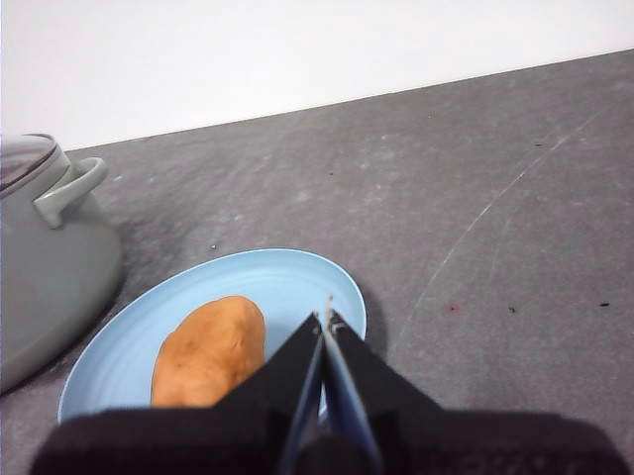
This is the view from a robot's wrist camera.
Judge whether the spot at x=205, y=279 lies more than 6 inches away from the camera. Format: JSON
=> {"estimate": true}
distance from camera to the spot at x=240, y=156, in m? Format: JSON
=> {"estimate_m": 0.654}
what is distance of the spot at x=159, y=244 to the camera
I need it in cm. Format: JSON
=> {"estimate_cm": 47.9}
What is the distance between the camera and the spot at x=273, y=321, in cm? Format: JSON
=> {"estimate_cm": 32.7}
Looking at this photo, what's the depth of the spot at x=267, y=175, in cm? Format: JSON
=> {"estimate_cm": 57.1}
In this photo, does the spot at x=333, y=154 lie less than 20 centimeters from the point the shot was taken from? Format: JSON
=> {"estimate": false}
